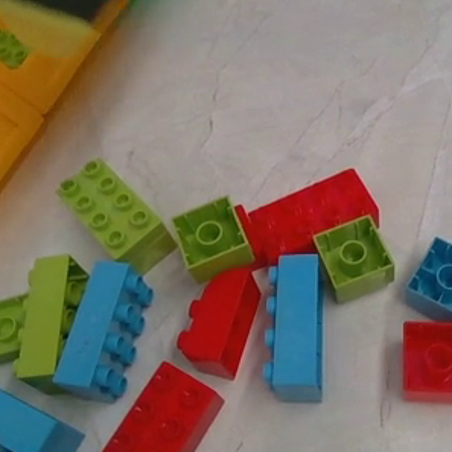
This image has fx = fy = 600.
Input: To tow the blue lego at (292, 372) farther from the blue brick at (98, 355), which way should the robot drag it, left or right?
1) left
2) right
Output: 2
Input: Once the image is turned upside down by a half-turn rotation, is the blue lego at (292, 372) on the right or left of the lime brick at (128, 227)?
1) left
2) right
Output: 1
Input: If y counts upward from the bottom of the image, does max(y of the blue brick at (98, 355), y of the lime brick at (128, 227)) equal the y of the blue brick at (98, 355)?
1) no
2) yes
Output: 1
